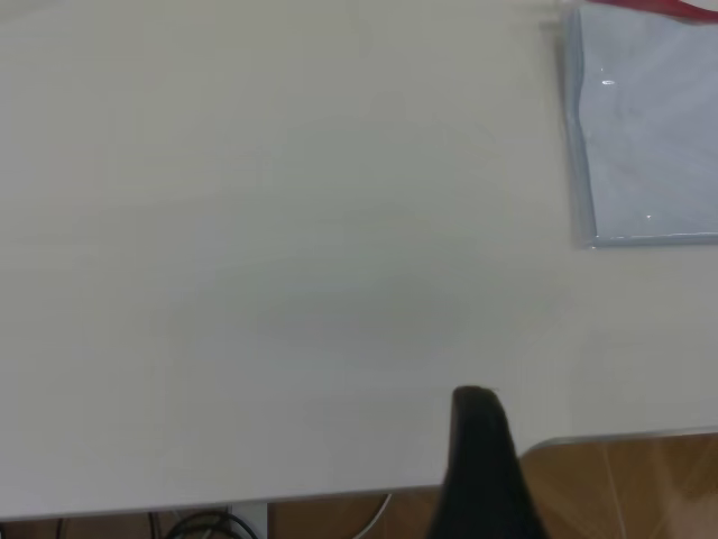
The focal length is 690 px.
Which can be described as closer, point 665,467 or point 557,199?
point 557,199

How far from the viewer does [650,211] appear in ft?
1.748

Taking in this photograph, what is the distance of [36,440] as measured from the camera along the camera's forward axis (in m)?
0.463

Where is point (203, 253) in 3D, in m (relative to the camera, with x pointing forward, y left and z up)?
(0.523, 0.124, 0.019)

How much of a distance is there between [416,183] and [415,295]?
0.098 metres

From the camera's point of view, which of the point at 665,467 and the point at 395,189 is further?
the point at 665,467

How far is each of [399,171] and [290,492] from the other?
0.261 metres

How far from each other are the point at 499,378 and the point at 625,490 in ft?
2.952

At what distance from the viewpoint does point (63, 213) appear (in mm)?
537

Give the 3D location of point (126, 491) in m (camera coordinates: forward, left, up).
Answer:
(0.447, 0.155, -0.138)

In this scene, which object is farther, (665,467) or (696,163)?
(665,467)

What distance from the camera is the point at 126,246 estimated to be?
0.525m

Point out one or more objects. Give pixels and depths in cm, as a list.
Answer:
- bag (651, 135): 55.8 cm

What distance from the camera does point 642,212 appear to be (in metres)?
0.532

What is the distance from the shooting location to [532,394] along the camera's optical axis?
47.6 centimetres

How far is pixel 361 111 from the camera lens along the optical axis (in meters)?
0.578

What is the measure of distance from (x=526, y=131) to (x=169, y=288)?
31.1cm

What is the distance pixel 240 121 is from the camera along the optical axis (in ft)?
1.885
